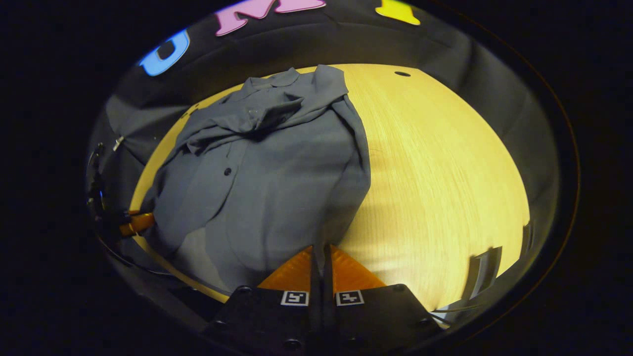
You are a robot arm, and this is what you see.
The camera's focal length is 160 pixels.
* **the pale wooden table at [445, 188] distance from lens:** 144 mm
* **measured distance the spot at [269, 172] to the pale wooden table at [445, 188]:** 221 mm
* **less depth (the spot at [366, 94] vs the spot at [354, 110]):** the spot at [354, 110]
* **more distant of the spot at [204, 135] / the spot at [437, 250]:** the spot at [204, 135]
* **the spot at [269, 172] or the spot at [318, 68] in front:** the spot at [269, 172]
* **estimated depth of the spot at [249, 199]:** 178 mm
